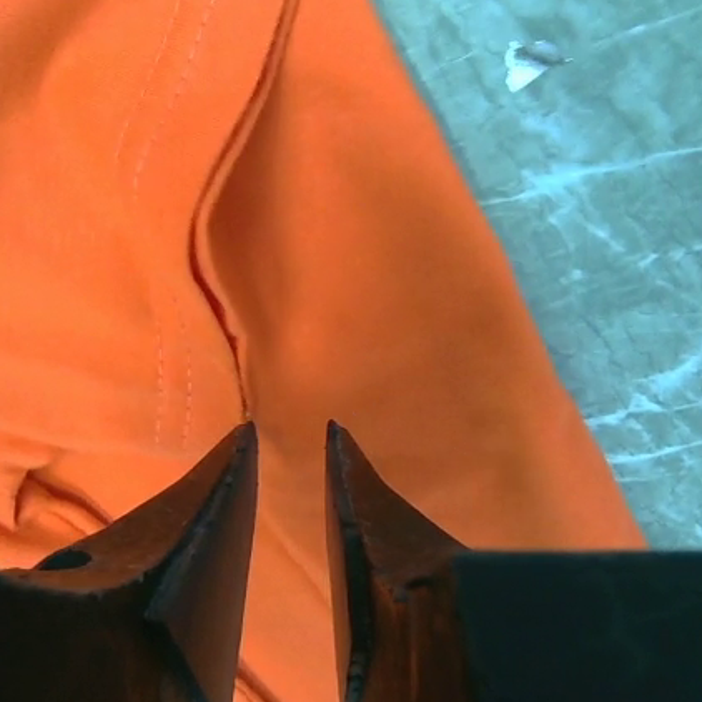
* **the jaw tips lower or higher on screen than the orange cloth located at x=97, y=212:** Lower
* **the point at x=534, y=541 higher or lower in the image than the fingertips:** Lower
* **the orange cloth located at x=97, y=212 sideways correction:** Left: 4 cm
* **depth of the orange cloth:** 14 cm
